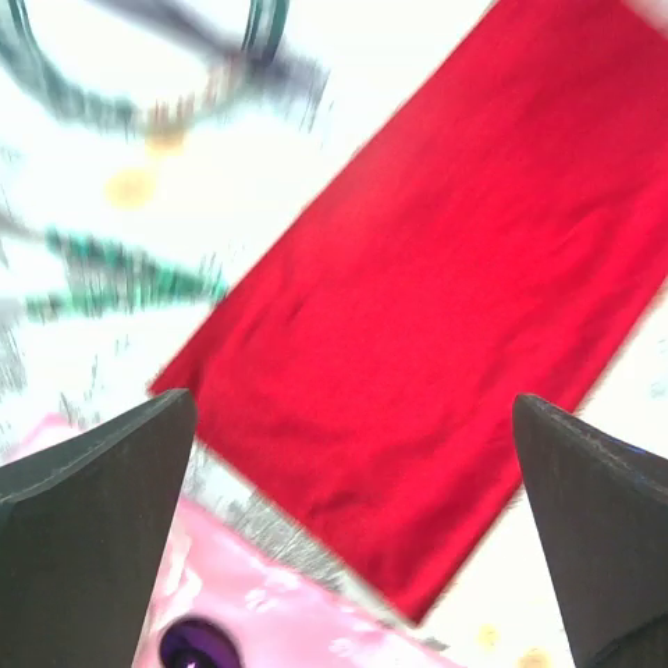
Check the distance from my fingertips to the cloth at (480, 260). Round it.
approx 25 cm
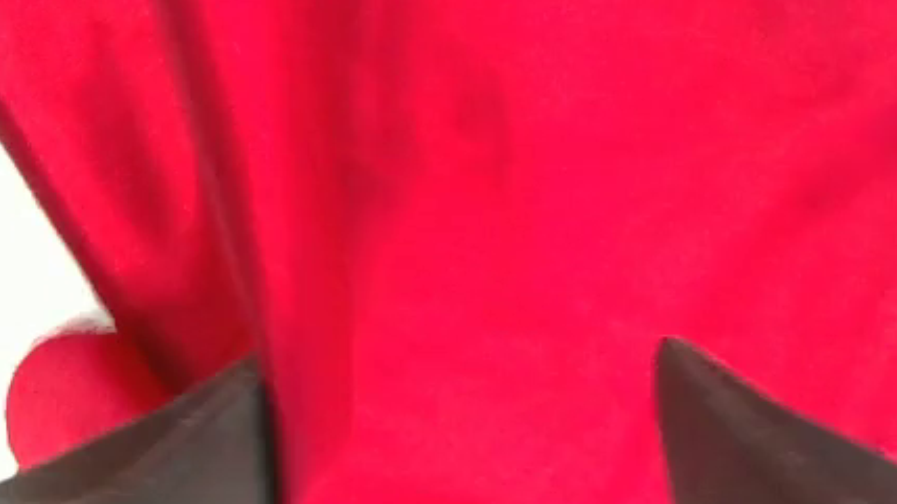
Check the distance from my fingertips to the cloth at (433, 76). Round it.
approx 10 cm
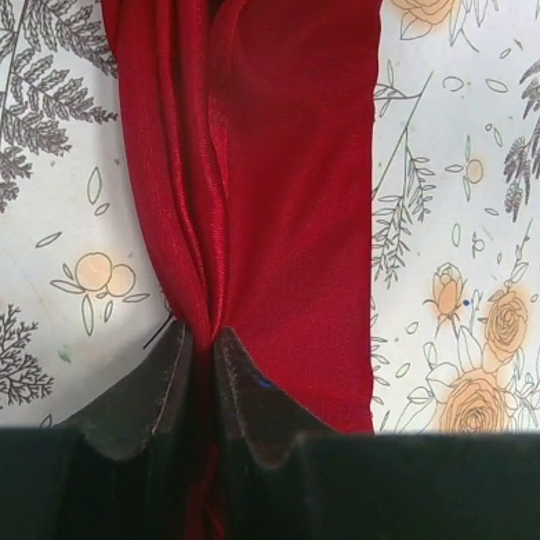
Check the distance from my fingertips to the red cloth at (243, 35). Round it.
approx 8 cm
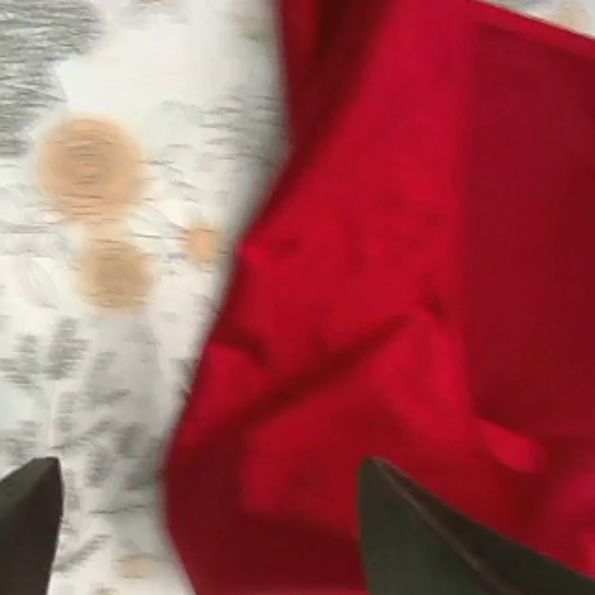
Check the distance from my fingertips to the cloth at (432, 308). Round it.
approx 19 cm
